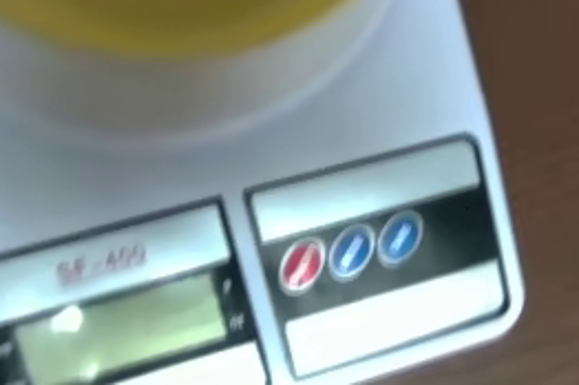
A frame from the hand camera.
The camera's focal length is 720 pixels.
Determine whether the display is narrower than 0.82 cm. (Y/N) N
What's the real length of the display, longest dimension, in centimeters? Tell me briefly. About 5.2 cm.
